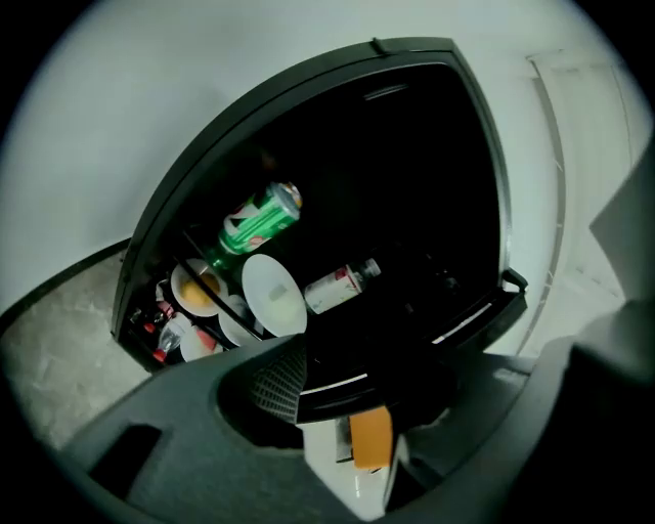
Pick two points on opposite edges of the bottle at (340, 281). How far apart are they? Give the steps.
Real size ≈ 6.6 cm
Edges: (335, 271), (350, 298)
Size in the image = √((350 - 335)² + (298 - 271)²) = 31 px
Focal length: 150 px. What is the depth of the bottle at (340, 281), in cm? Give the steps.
Distance from the camera = focal length × real size / size in the image = 150 × 6.6 / 31 = 31.9 cm
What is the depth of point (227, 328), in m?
0.330
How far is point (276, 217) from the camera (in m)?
0.190
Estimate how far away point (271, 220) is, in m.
0.191
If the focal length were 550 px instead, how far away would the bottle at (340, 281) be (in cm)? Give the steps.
Distance from the camera = focal length × real size / size in the image = 550 × 6.6 / 31 = 117.1 cm
